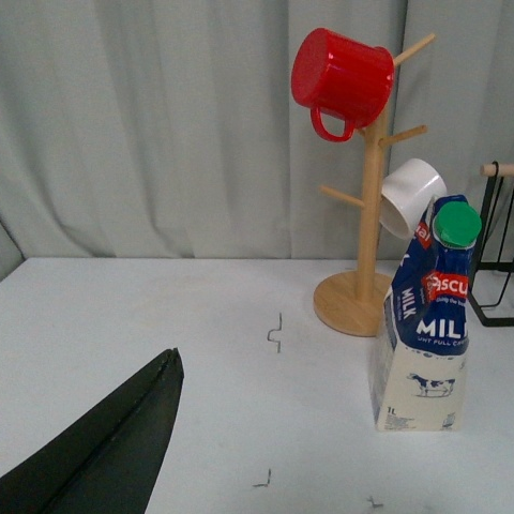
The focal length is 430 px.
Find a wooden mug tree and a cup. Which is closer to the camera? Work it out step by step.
Wooden mug tree: pixel (349, 297), depth ≈ 53.2 cm
Cup: pixel (343, 77), depth ≈ 35.2 cm
Compare the depths: 35.2 < 53.2
Closer to the camera: cup
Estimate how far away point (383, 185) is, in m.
0.468
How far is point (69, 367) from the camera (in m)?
0.447
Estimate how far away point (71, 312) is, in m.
0.531
